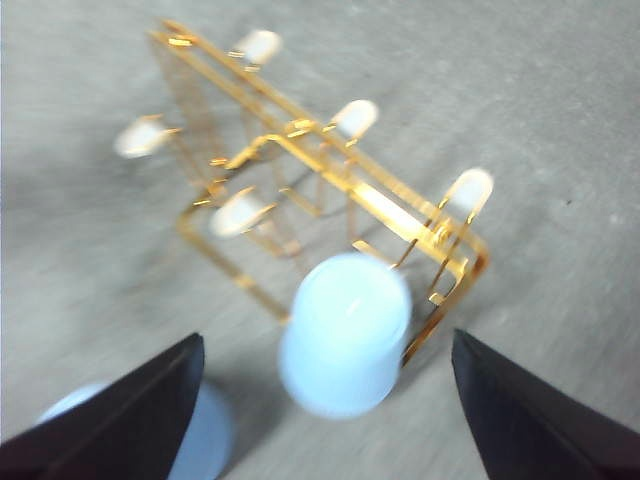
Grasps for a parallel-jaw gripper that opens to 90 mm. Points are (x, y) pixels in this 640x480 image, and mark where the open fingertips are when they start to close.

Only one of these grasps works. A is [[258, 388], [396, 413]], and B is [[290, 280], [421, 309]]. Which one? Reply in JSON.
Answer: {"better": "B", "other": "slips"}

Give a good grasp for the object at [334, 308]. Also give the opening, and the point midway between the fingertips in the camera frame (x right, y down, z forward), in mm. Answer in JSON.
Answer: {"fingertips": [[271, 319], [420, 355]], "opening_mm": 78, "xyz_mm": [8, 51, 231]}

